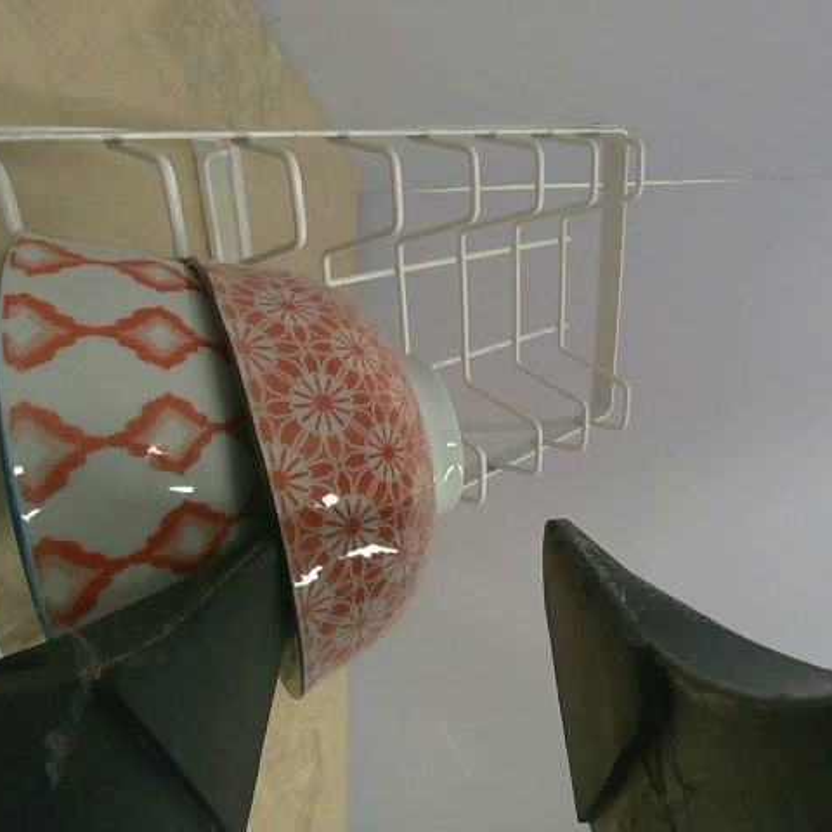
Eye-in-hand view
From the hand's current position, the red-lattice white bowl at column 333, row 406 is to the left.
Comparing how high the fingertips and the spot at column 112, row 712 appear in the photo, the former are higher.
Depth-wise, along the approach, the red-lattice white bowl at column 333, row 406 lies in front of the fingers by 1.5 cm.
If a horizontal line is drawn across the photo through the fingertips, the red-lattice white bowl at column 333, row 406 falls above it.
